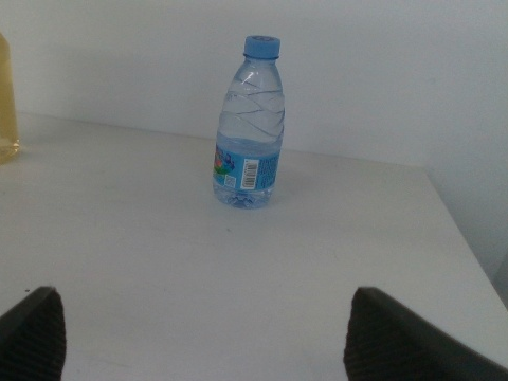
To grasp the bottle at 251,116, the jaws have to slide right.
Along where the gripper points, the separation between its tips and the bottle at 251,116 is 35 centimetres.
